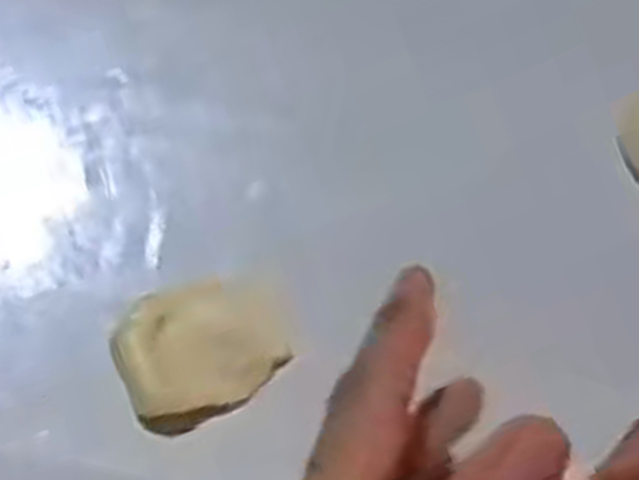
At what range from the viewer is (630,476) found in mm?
346

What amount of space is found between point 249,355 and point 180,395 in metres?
0.027

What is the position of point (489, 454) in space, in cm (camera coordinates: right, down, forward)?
(3.8, 4.8, 28.2)

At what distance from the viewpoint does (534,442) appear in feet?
0.928

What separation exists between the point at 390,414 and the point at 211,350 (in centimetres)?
10.9

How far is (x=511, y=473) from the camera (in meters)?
0.282

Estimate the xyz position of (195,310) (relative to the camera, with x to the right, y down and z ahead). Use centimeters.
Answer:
(-4.0, 2.3, 39.8)

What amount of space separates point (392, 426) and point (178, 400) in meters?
0.111

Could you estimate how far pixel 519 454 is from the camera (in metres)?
0.282

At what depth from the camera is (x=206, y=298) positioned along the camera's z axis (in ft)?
1.313

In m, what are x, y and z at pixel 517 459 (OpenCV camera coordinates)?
(0.044, 0.049, 0.282)

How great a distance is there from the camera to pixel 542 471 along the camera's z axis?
0.927 feet

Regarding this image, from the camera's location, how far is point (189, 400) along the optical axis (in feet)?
1.286

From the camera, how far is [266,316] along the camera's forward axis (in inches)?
15.99

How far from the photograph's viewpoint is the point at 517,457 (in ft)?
0.926
